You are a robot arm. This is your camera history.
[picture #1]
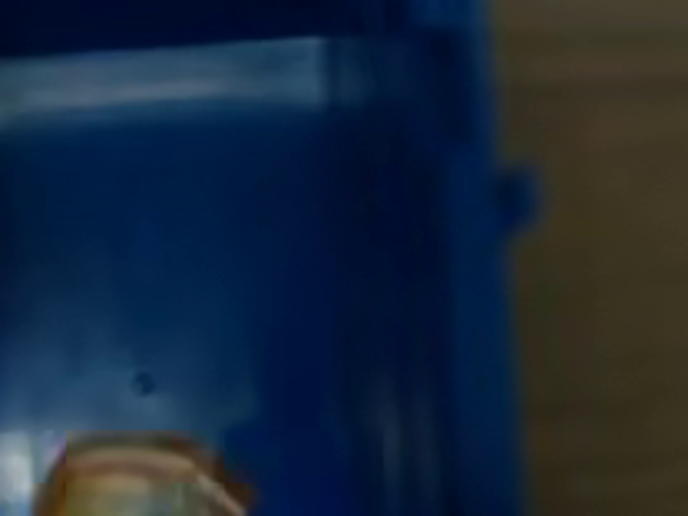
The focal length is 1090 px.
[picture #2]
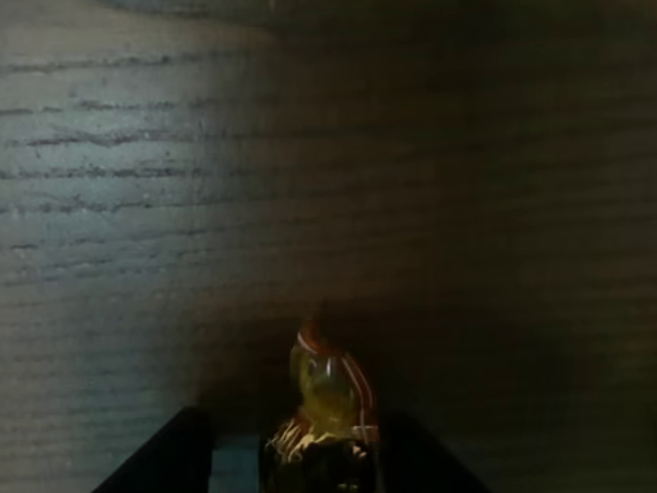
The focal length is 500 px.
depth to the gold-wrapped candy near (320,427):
7.8 cm
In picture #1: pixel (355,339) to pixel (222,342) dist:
2.7 cm
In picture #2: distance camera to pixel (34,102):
7.9 cm
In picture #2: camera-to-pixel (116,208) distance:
8.4 cm
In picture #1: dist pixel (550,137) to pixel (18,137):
10.6 cm
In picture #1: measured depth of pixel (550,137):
22.7 cm
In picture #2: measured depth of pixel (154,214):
8.5 cm
